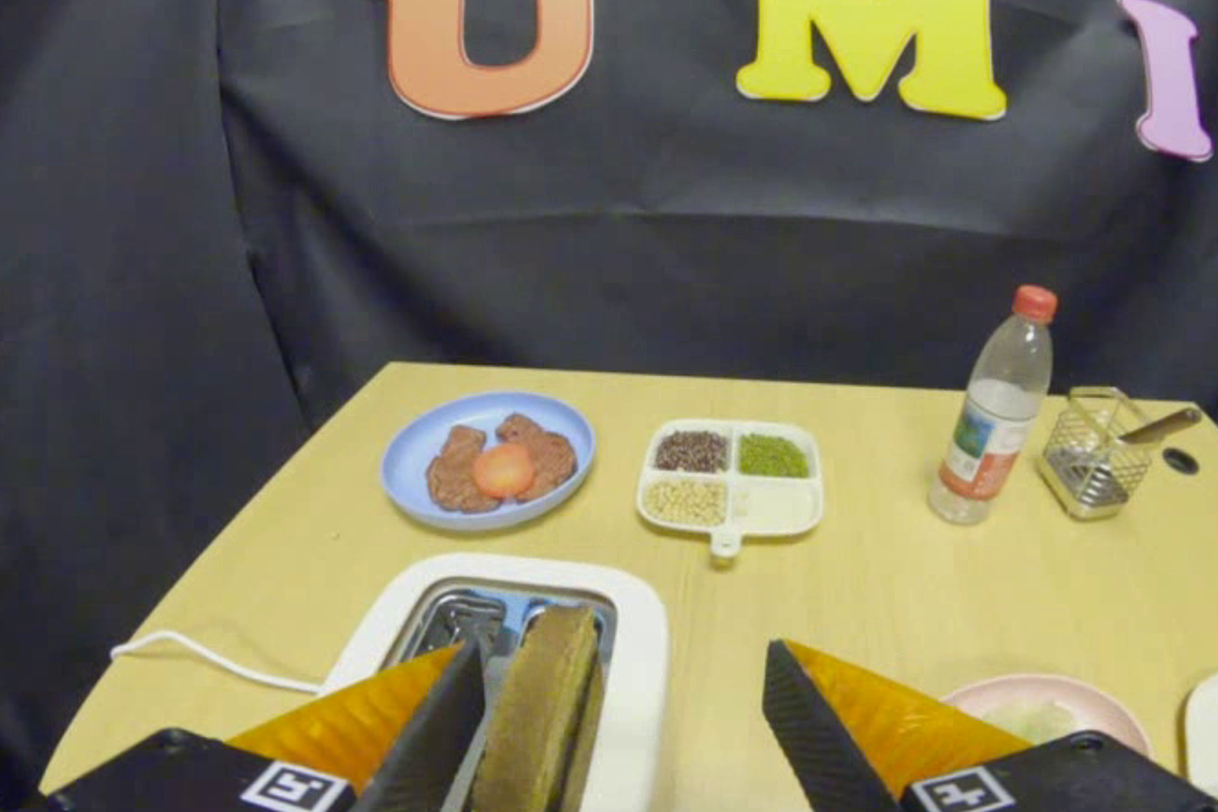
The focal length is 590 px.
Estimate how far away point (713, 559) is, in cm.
43.9
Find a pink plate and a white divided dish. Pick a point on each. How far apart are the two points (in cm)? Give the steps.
Pink plate: at (1018, 688), depth: about 27.0 cm
White divided dish: at (773, 506), depth: about 47.7 cm
Offset across the image: about 16.8 cm
Depth offset = 47.7 - 27.0 = 20.7 cm
Distance = sqrt(offset across the image^2 + depth offset^2) = sqrt(16.8^2 + 20.7^2) = 26.7 cm
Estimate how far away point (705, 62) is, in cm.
61.4
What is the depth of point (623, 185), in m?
0.701
